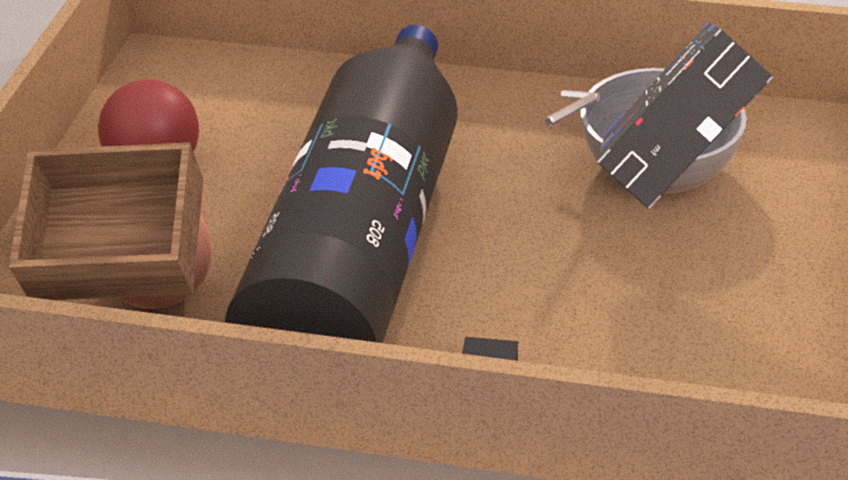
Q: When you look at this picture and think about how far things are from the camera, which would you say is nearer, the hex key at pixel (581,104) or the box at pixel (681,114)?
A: The box
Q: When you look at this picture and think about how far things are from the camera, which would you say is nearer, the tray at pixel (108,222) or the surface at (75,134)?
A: The tray at pixel (108,222)
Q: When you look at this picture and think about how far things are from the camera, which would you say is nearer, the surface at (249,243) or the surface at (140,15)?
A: The surface at (249,243)
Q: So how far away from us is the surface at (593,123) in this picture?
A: 106.7 centimetres
